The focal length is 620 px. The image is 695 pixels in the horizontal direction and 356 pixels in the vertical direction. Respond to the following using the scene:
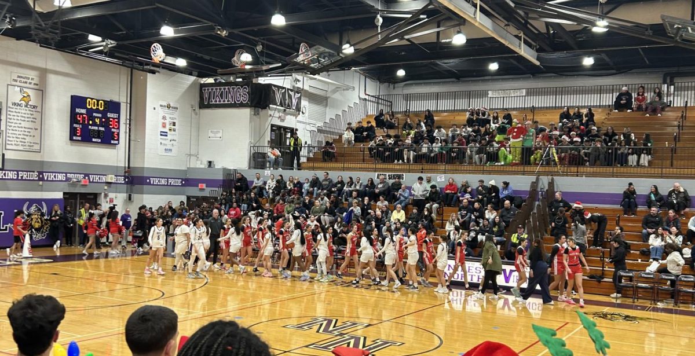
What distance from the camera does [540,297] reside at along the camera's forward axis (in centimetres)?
1642

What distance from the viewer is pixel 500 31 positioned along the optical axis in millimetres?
16719

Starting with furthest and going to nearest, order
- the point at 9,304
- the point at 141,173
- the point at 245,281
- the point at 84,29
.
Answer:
1. the point at 141,173
2. the point at 84,29
3. the point at 245,281
4. the point at 9,304

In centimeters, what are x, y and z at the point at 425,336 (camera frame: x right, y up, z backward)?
(136, -275, -1084)

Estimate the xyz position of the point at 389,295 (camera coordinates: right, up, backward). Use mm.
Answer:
(1065, -2981, -15812)

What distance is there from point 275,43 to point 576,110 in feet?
41.2

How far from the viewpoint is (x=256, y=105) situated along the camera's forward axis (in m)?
28.8

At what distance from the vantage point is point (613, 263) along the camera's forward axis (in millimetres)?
16609

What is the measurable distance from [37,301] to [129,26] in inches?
878

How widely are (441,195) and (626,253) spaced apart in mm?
6956

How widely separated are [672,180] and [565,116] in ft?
21.3

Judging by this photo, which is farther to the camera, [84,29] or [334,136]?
[334,136]

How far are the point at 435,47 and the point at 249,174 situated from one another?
10122mm

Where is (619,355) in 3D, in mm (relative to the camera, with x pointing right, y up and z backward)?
(4296, -2800, -9852)

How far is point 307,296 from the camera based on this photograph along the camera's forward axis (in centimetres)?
1504

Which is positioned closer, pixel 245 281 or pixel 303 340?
pixel 303 340

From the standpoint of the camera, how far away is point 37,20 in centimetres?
1850

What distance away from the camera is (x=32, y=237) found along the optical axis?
2377 cm

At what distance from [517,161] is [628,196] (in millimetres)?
4727

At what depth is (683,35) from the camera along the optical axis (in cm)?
1592

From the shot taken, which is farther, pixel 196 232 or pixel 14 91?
pixel 14 91

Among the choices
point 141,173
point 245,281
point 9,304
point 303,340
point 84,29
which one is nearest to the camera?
point 303,340

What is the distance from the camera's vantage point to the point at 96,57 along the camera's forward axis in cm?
2580
